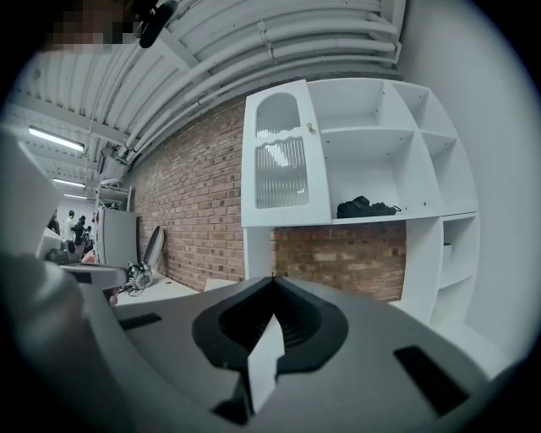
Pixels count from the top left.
How far away from the viewer does the small knob @ <310, 128> sit (inches)? A rough figure will do. Tell me briefly. Answer: About 15 inches.
Please compute the straight-line distance between point <169, 194> and the small knob @ <310, 128>. Measure in inches. A rough figure will do. Tell me briefly. Answer: Somewhere around 57 inches.
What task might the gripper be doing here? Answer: Possibly opening or closing a cabinet door
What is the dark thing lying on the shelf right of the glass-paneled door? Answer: It is a crumpled black item that looks soft, perhaps cloth.
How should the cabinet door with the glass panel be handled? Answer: Gently, pulling it by its knob
Determine whether point <191, 124> is positioned farther from the camera than point <192, 273>. Answer: Yes
